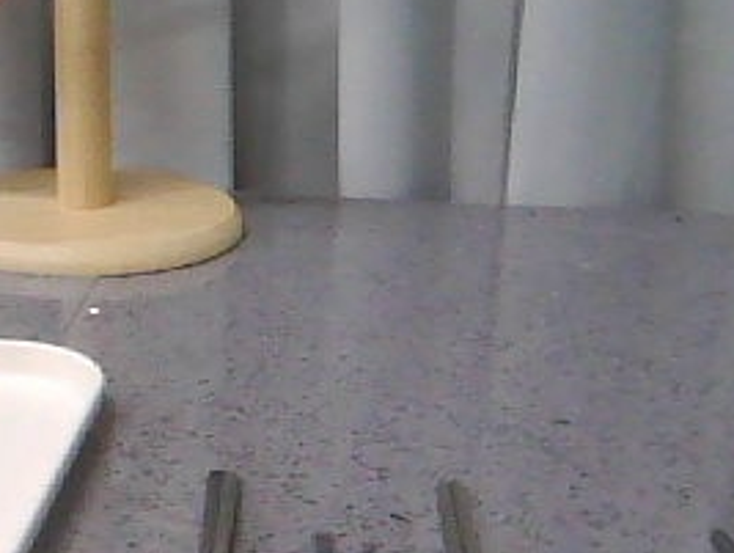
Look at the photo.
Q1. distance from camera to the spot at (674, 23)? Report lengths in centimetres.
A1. about 70.1 cm

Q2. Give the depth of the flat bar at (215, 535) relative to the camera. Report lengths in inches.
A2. about 14.0 in

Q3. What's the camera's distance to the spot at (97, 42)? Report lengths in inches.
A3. about 23.5 in

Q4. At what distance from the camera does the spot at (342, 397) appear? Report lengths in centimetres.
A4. about 45.5 cm

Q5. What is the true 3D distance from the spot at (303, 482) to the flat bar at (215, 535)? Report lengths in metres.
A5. about 0.041 m

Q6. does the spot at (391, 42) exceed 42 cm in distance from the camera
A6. yes

